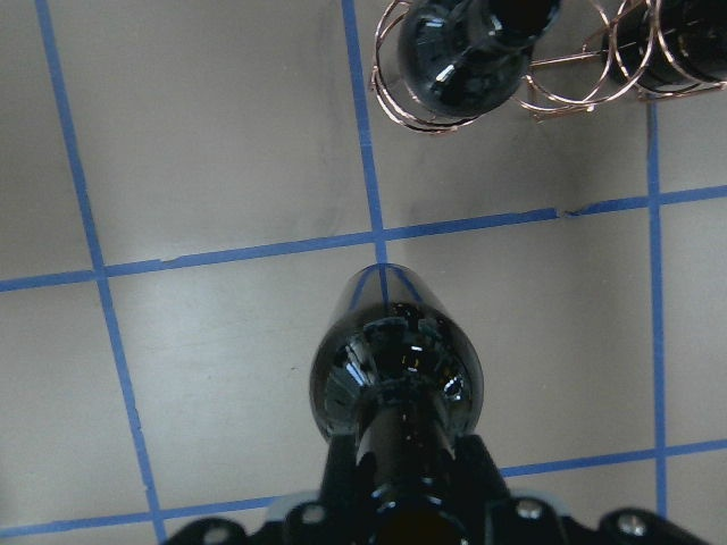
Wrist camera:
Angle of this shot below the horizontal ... 79 deg
